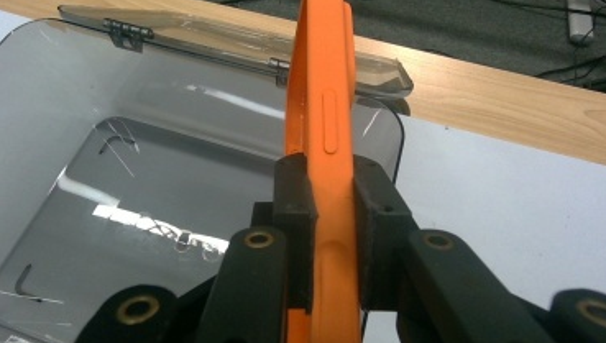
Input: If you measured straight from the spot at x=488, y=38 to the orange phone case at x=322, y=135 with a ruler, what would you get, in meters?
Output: Estimated: 1.395 m.
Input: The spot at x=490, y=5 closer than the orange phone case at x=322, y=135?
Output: no
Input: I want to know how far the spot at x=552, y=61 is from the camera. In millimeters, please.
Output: It's about 1208 mm away.
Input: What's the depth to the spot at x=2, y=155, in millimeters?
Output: Estimated at 212 mm.
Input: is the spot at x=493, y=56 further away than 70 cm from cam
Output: yes
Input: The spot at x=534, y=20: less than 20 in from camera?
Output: no
